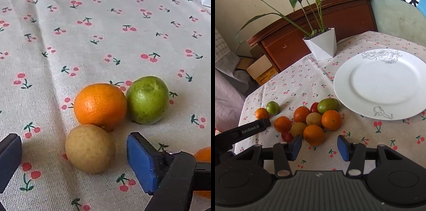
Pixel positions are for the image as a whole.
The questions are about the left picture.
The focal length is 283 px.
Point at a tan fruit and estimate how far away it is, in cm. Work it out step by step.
Pixel: (89, 153)
Edge pixels: (66, 137), (113, 160)
Size in the image = √((113 − 66)² + (160 − 137)²) = 52 px
Physical size ≈ 2.9 cm
Depth = focal length × physical size / size in the image = 283 × 2.9 / 52 = 15.8 cm
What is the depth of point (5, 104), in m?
0.190
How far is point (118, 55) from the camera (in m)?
0.237
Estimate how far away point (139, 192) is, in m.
0.145
